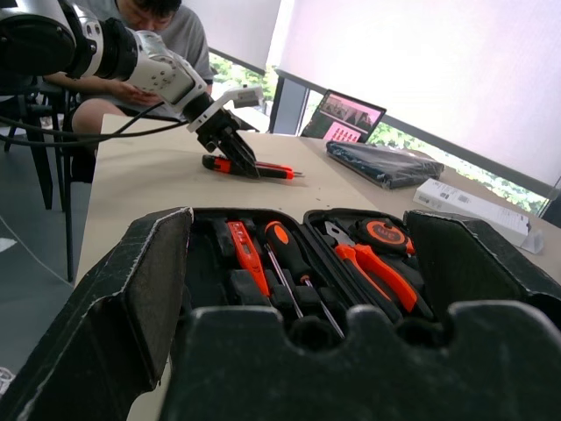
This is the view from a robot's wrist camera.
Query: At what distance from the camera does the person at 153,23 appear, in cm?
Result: 91.9 cm.
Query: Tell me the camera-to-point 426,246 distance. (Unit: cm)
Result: 9.0 cm.
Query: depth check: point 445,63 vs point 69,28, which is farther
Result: Point 445,63.
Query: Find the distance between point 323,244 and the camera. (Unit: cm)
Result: 34.4 cm.
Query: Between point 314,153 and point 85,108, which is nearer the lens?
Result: Point 314,153.
